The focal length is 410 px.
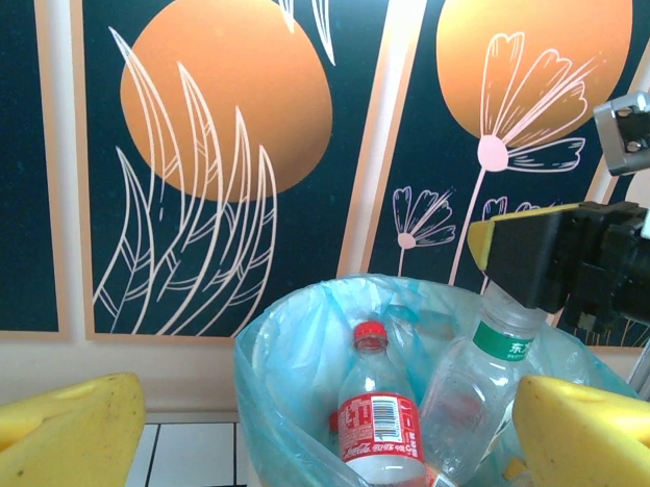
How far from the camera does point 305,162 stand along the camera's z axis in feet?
1.639

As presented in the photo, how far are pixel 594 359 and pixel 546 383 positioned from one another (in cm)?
27.7

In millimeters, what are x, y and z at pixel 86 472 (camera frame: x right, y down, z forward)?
(-43, 41, 73)

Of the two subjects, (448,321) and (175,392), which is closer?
(448,321)

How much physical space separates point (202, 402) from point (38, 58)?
474mm

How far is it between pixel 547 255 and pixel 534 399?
0.176 metres

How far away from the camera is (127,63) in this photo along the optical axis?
424mm

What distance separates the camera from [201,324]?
554mm

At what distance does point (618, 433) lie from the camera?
66 millimetres

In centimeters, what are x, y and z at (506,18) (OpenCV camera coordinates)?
(21.3, -26.4, 48.0)

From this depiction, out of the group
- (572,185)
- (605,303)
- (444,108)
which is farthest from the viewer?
(572,185)

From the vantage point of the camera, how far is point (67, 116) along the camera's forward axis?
43.1cm

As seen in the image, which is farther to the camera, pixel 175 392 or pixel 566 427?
pixel 175 392

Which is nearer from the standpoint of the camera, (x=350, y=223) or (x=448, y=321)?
(x=448, y=321)

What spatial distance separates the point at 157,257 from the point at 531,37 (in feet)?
1.734

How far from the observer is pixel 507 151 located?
54.6 centimetres

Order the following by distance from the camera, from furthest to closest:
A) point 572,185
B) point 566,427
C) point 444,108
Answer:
1. point 572,185
2. point 444,108
3. point 566,427

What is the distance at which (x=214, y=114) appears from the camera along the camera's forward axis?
0.459 metres

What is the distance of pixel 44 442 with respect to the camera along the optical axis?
63mm

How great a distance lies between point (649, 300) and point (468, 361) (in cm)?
12.0

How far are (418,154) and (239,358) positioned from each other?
376 mm

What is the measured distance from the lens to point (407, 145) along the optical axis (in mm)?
516

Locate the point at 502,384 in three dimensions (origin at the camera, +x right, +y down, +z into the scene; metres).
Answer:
(0.123, 0.098, 0.284)
